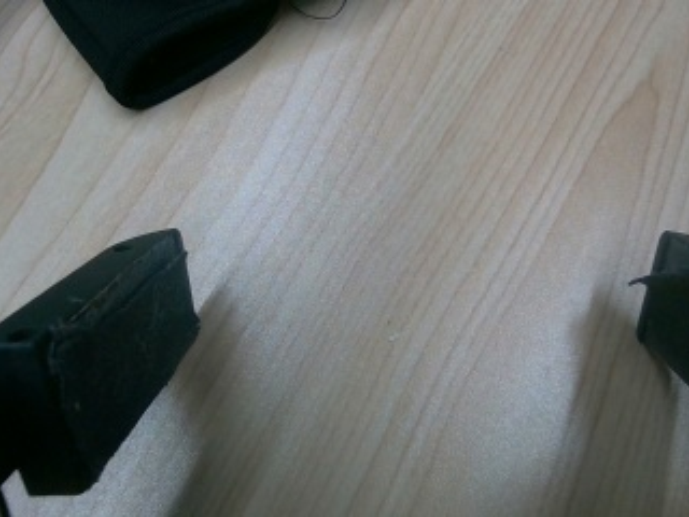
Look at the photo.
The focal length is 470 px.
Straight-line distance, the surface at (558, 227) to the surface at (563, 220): 0.002 meters.
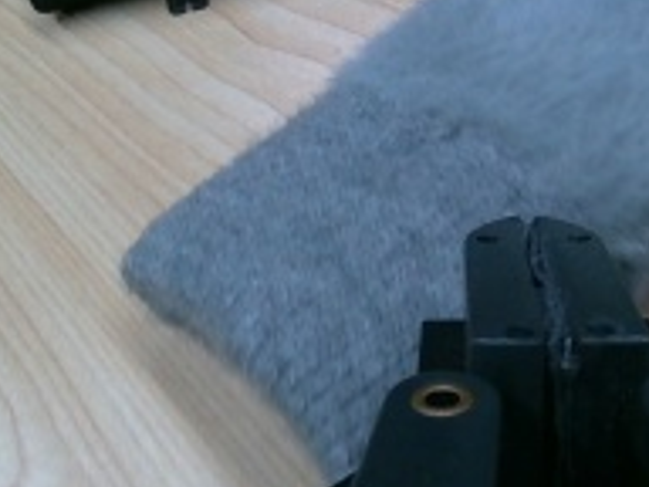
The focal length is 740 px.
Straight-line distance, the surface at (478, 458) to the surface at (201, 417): 0.104 meters.
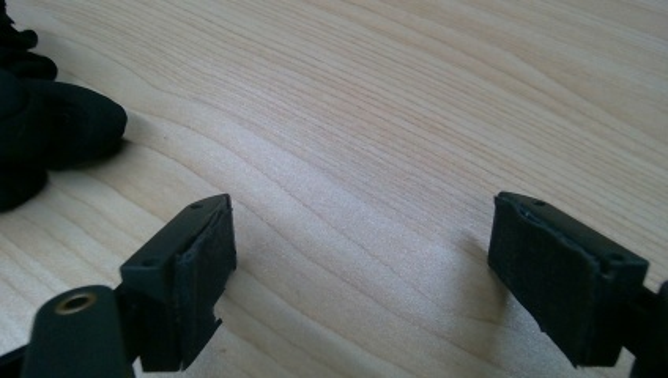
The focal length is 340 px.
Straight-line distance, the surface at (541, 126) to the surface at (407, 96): 0.051 meters.
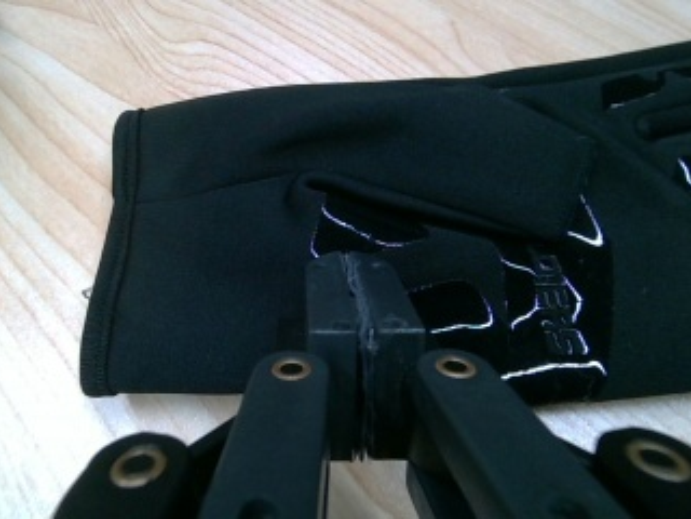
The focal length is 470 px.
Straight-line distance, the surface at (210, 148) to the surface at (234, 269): 0.043 meters.
